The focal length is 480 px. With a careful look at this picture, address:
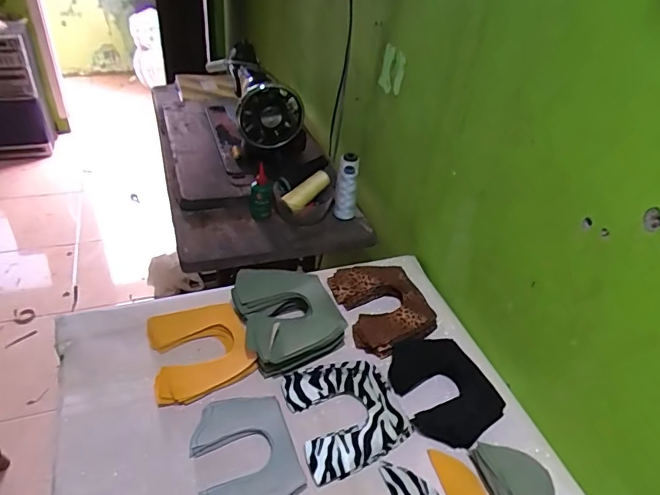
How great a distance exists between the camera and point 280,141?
1023 mm

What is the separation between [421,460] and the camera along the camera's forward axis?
1.985ft

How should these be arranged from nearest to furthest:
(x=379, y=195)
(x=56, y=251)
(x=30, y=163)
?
(x=379, y=195) → (x=56, y=251) → (x=30, y=163)

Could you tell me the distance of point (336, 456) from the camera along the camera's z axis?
58.5 centimetres

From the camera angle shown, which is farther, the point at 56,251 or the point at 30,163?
the point at 30,163

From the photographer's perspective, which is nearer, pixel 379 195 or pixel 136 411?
pixel 136 411

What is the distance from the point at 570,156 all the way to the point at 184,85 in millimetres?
1273

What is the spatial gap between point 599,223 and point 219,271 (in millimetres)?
618

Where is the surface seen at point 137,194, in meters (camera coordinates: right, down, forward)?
(-0.885, -0.244, 2.201)

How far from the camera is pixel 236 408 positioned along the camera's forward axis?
0.634 meters

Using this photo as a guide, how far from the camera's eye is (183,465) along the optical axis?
0.574 meters

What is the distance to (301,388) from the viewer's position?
26.14 inches

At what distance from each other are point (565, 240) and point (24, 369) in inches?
60.59

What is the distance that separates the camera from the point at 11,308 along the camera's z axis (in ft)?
5.335

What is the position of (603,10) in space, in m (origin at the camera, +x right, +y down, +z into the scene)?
(0.281, -0.243, 0.491)

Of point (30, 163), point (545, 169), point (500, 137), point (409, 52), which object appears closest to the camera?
point (545, 169)

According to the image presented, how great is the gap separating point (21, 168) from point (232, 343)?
7.024 ft

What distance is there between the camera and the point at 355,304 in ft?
2.622

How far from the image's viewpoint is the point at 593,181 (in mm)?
527

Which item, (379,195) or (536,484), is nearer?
(536,484)

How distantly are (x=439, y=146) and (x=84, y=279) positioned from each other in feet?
4.783

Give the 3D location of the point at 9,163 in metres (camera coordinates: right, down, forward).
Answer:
(-1.560, -0.410, 2.328)

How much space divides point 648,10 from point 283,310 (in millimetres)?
582
